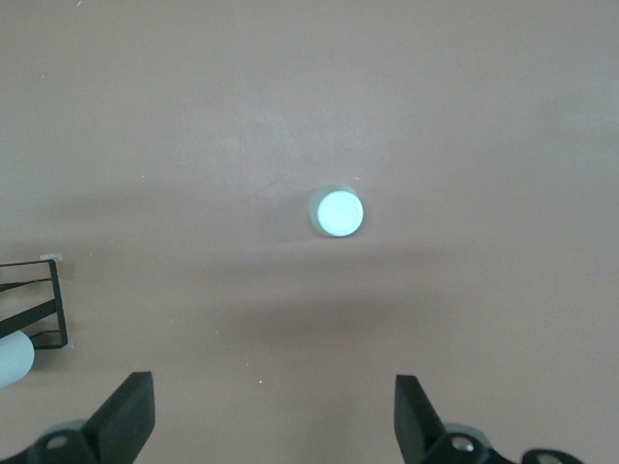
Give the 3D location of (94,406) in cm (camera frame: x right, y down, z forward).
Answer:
(-32.6, 26.5, 61.1)

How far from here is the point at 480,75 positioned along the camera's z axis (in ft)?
1.872

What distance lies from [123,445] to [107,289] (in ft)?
1.728

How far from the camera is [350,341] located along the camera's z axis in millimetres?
607

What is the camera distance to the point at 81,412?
61.2 centimetres

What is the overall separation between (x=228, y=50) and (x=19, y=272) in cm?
43.8

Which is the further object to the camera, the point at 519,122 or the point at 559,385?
the point at 559,385

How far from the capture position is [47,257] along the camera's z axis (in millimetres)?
586

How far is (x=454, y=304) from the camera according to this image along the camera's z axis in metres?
0.604

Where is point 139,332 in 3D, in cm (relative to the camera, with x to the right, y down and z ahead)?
(-25.2, 14.8, 60.1)

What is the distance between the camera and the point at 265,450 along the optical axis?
2.044ft

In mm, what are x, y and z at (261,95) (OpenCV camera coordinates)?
(-67, -189, 569)

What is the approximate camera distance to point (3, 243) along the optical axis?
584 mm

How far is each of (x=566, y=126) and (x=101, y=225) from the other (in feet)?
2.221

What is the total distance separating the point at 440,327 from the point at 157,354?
422 millimetres

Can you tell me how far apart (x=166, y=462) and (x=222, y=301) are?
0.272 m

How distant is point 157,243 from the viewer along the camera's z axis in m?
0.587

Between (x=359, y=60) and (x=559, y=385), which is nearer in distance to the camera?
(x=359, y=60)

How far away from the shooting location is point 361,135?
0.577 m

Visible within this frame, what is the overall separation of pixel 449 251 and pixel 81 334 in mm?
556
